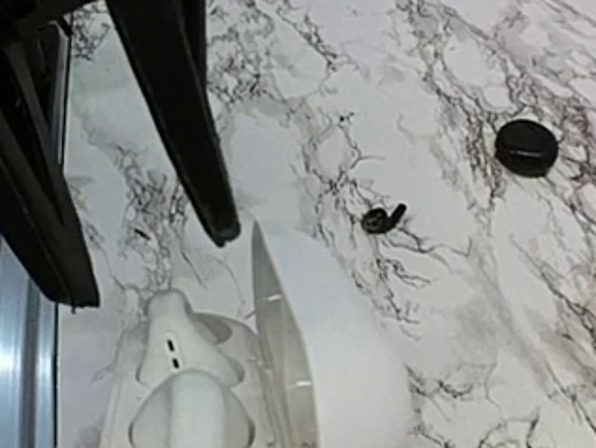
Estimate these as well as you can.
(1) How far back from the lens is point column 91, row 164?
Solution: Around 454 mm.
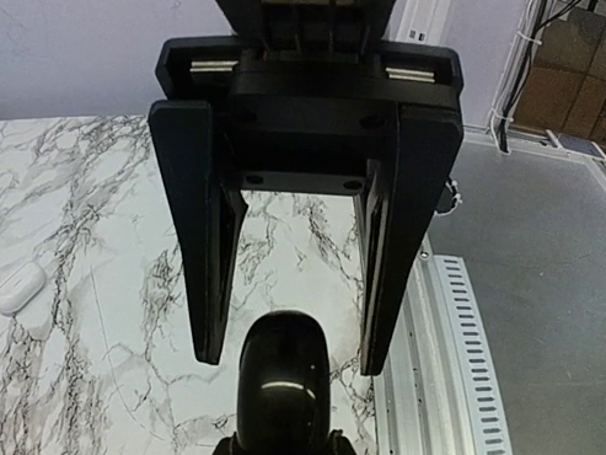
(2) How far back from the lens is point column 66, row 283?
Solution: Around 387 mm.
